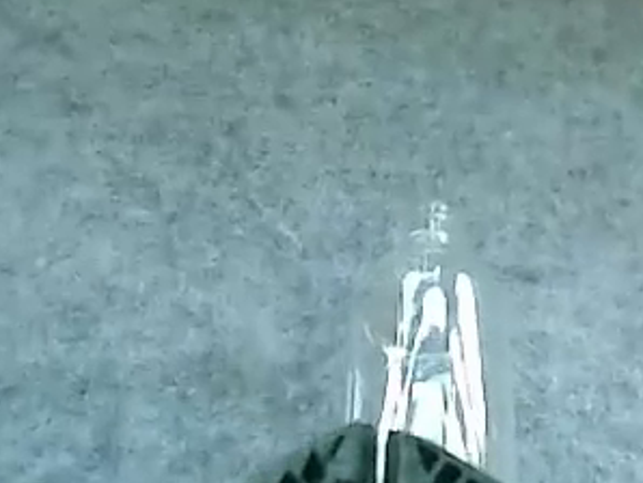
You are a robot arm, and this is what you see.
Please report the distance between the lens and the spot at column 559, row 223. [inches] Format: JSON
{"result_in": 11.7}
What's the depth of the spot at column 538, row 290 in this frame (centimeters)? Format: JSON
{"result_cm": 28.1}
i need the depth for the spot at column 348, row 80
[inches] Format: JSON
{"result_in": 12.7}
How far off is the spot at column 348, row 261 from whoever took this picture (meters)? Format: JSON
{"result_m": 0.278}
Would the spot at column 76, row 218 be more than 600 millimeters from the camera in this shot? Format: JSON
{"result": false}
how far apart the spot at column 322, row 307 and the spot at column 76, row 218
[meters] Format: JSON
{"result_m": 0.071}
